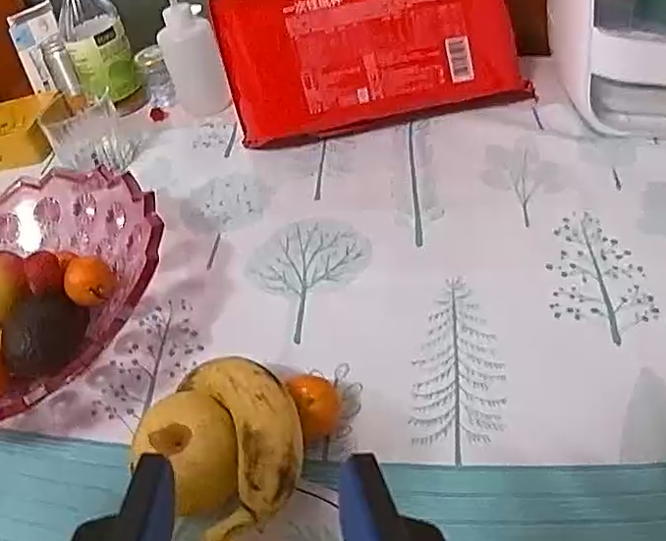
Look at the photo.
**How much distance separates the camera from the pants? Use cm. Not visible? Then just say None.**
None

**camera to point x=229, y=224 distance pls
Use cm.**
51.5 cm

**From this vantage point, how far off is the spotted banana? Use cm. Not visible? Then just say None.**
30.3 cm

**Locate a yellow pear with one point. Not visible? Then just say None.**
x=200, y=459

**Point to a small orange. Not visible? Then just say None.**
x=315, y=405

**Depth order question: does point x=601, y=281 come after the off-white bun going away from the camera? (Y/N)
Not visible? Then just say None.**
None

